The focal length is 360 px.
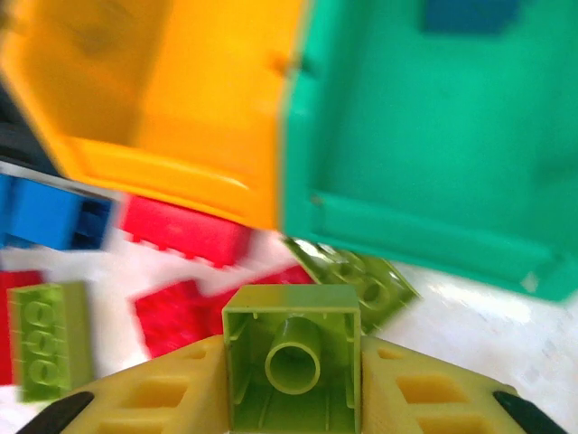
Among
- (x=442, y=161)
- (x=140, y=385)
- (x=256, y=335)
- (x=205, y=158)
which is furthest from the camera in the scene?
(x=205, y=158)

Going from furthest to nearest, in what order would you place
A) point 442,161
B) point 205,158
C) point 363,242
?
point 205,158, point 442,161, point 363,242

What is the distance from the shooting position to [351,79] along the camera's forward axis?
7.30 inches

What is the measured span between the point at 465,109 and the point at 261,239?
12.6cm

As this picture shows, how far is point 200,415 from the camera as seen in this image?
0.200 feet

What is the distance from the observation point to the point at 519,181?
0.172 meters

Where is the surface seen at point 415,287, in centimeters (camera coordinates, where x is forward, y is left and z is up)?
(18.0, -6.4, -3.4)

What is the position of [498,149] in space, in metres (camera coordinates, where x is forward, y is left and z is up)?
(0.175, -0.104, 0.035)

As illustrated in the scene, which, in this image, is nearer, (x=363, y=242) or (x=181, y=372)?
(x=181, y=372)

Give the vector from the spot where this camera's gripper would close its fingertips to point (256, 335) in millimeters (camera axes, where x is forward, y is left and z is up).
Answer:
(-3, 9, 6)

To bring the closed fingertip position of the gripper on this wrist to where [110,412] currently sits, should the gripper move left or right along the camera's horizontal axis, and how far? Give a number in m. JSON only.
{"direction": "left", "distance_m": 0.030}

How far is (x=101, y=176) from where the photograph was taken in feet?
0.597

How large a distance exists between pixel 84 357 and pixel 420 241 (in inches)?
7.77

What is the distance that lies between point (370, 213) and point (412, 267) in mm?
55

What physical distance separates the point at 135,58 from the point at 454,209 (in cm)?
19.2

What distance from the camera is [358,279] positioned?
16.8 centimetres

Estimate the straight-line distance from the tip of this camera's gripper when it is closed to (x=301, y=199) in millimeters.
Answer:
68

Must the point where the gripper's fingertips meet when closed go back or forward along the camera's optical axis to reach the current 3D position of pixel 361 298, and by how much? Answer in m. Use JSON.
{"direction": "forward", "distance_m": 0.074}

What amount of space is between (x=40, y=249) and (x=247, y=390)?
0.204 meters

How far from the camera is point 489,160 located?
17.6cm

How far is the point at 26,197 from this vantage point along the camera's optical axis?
193 millimetres

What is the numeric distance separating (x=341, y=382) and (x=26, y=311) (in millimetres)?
200

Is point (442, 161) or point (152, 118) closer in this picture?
point (442, 161)

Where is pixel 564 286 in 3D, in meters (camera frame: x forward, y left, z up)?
(0.135, -0.106, -0.025)

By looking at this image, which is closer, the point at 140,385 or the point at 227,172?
the point at 140,385

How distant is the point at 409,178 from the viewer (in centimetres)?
18.2

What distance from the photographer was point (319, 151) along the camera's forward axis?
144 mm
